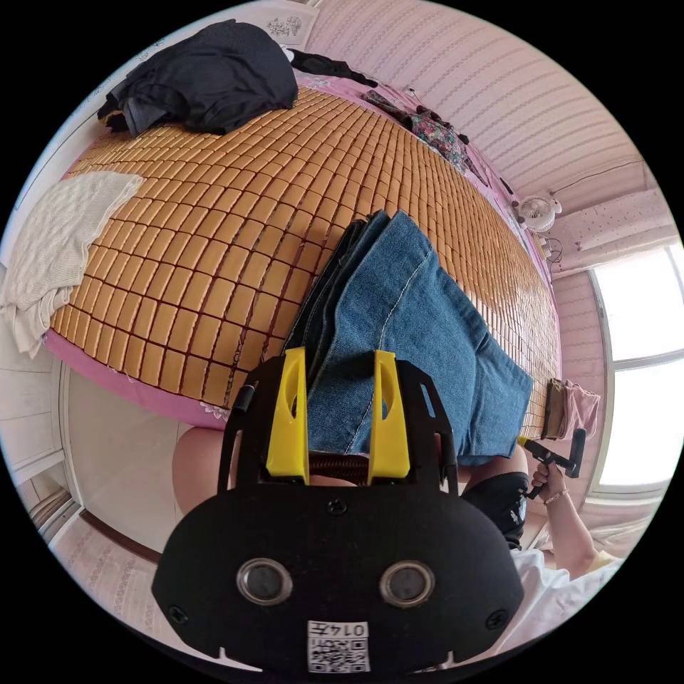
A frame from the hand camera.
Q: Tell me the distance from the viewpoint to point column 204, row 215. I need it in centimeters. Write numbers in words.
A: eighteen centimetres
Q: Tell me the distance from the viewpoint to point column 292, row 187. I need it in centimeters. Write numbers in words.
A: twenty-three centimetres
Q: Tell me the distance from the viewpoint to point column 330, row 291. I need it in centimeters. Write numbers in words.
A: nineteen centimetres
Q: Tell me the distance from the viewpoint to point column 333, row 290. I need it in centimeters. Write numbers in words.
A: nineteen centimetres
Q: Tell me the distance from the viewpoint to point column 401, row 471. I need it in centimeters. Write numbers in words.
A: six centimetres
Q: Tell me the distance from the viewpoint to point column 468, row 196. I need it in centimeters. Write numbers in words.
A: forty-nine centimetres
